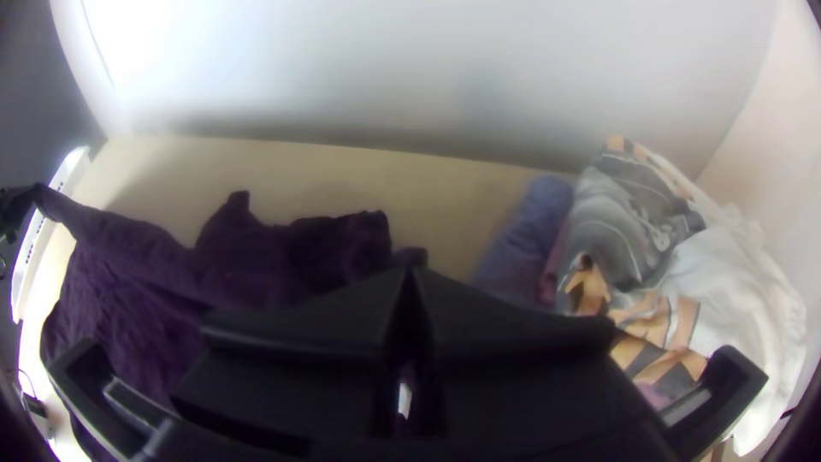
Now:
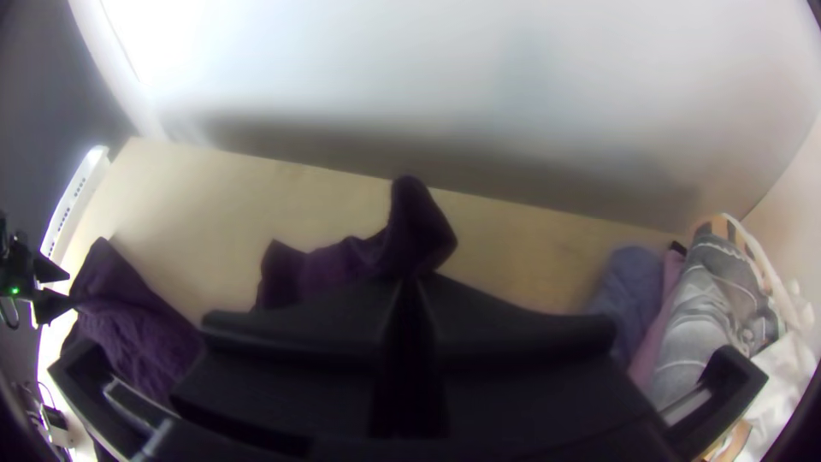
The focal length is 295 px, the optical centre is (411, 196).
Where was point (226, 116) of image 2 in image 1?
[195, 119]
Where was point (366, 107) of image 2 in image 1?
[321, 101]
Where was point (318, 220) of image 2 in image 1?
[280, 178]
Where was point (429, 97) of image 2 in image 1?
[375, 87]
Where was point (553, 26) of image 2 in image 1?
[475, 19]
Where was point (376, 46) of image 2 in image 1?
[330, 46]
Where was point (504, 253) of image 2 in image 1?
[432, 192]
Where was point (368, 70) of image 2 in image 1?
[323, 67]
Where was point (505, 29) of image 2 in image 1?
[435, 25]
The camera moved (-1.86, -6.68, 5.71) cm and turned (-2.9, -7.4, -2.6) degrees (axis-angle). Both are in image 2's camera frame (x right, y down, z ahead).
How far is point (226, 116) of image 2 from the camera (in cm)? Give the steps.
Same point in image 1: (195, 119)
Lens distortion: too large to triangulate
Depth ≈ 64.3 cm
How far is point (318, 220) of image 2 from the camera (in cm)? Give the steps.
Same point in image 1: (280, 178)
Lens distortion: too large to triangulate
Depth ≈ 27.5 cm
